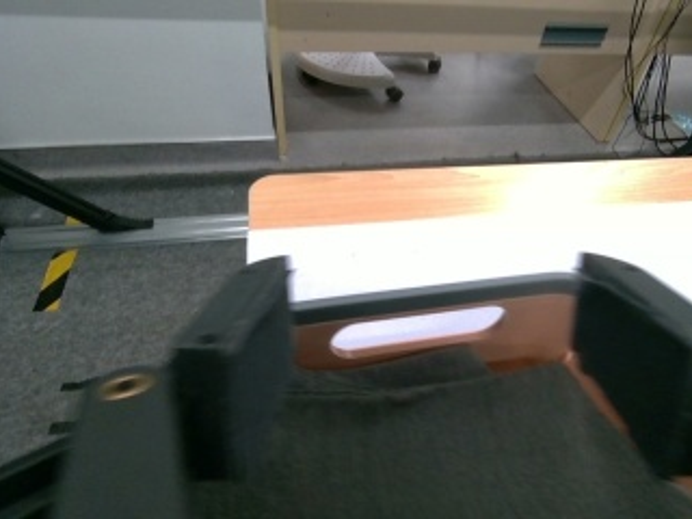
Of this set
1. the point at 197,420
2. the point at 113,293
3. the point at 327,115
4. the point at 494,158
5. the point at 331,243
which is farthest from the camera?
the point at 327,115

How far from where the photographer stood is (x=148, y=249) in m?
1.205

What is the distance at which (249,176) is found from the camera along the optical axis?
55.71 inches

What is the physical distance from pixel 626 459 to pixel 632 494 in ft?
0.049

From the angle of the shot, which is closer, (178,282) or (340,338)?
(340,338)

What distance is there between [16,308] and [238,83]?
2.473 feet

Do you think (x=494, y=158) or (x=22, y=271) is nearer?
(x=22, y=271)

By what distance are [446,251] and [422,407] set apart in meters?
0.183

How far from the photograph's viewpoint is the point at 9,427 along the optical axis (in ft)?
2.943

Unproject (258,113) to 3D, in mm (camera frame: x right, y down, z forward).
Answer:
(-246, -417, 1364)

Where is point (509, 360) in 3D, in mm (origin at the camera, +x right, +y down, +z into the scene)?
(85, 52, 236)

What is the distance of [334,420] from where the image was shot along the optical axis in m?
0.163

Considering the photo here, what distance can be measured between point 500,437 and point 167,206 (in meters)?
1.273

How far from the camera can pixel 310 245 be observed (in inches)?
13.54

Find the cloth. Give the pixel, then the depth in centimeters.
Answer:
(424, 431), 17.3 centimeters

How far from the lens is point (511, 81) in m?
1.950

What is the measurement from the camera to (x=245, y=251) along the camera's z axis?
1211 mm

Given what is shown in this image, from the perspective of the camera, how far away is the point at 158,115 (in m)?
1.331
